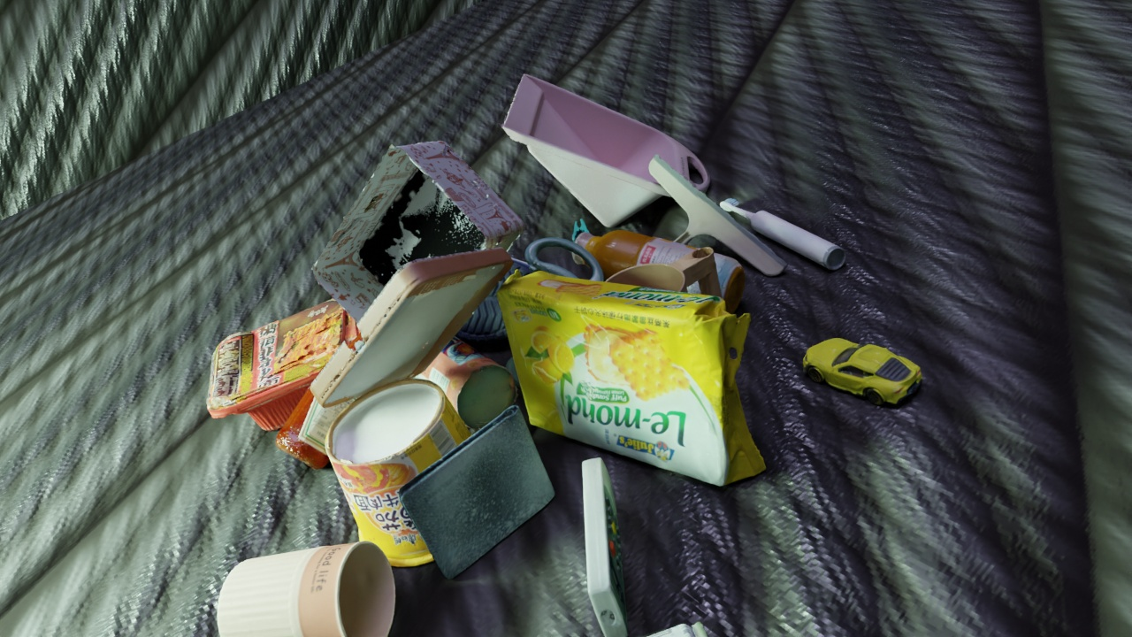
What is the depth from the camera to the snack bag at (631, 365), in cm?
69.8
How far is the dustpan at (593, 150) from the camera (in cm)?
110.5
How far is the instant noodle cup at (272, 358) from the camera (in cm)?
94.6
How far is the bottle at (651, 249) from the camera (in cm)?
87.3
